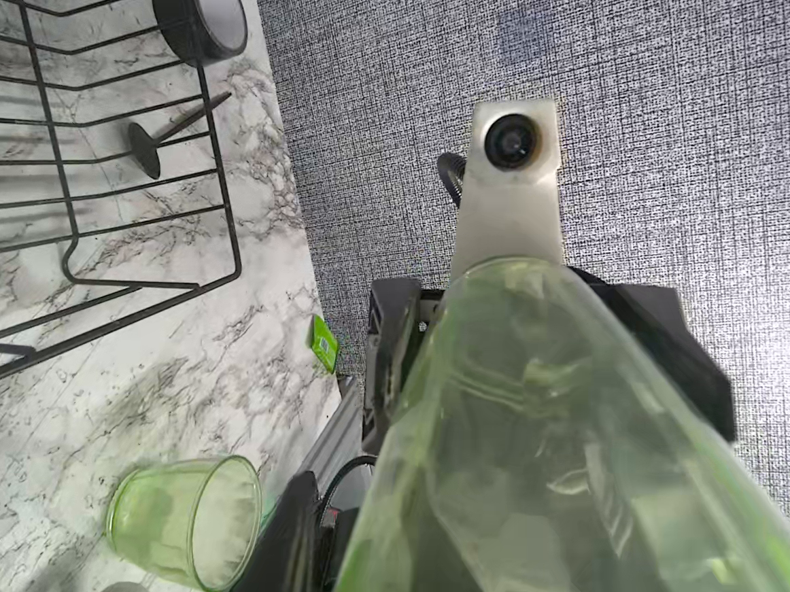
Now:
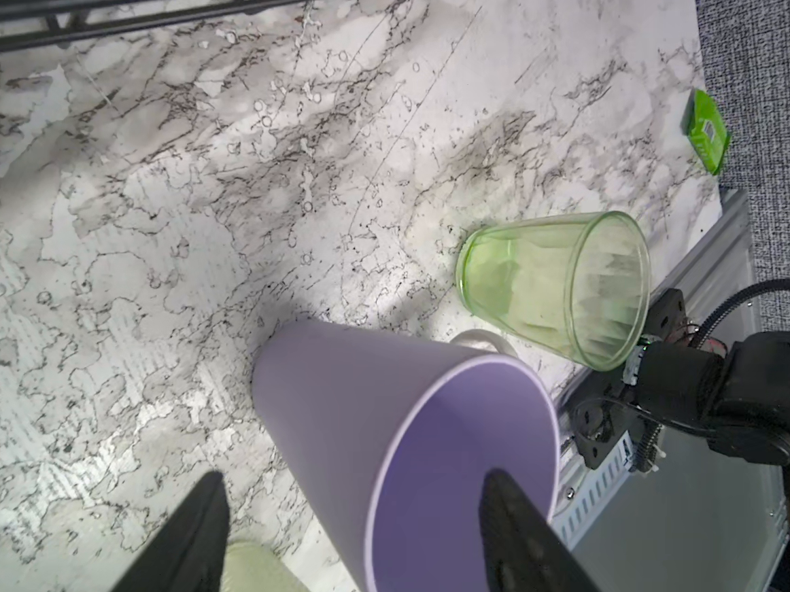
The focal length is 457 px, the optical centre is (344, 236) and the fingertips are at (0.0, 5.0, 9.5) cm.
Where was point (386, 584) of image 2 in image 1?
out of view
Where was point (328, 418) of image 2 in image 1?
out of view
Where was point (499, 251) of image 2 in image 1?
[141, 500]
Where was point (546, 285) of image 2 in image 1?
[175, 532]
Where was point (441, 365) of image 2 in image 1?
out of view
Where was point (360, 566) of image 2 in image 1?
out of view
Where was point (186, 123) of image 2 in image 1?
out of view
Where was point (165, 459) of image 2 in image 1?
out of view
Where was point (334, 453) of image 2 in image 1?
out of view
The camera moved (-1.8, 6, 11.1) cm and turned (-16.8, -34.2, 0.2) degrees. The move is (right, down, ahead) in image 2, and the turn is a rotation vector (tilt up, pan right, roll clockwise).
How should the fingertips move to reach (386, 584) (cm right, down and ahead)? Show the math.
Match in image 1: out of view, so can't triangulate
Depth: about 14.8 cm
Right of the camera: about 1.3 cm
Down from the camera: about 10.6 cm
Offset = (right, down, depth) - fingertips = (1.3, 10.6, 14.8) - (0.0, 5.0, 9.5) = (1.3, 5.6, 5.3) cm
Would the fingertips close on that exact spot? no
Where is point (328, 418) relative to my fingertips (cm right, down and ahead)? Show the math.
Match in image 1: out of view, so can't triangulate
Depth: about 15.4 cm
Right of the camera: about -0.5 cm
Down from the camera: about 5.8 cm
Offset = (right, down, depth) - fingertips = (-0.5, 5.8, 15.4) - (0.0, 5.0, 9.5) = (-0.5, 0.8, 5.9) cm
Would the fingertips close on that exact spot? no
